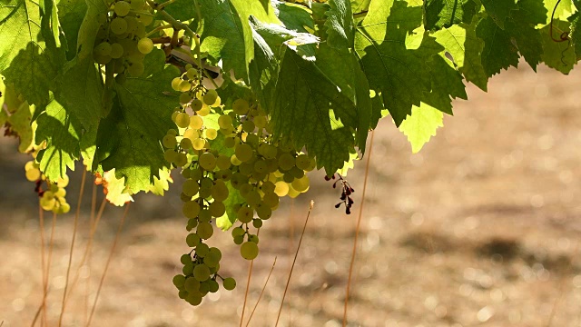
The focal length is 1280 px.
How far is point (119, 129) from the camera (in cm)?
113.6
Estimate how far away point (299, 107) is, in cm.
107.1
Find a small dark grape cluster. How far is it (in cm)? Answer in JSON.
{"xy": [344, 192], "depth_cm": 126.3}
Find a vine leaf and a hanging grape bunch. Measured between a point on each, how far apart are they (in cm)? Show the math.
Vine leaf: at (139, 124), depth ≈ 114.5 cm
Hanging grape bunch: at (225, 176), depth ≈ 116.8 cm
Gap across the image ≈ 8.9 cm
Depth gap = 116.8 − 114.5 = 2.3 cm
Straight-line distance = √(gap across the image² + depth gap²) = √(8.9² + 2.3²) = 9.2 cm
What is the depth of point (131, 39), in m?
1.065
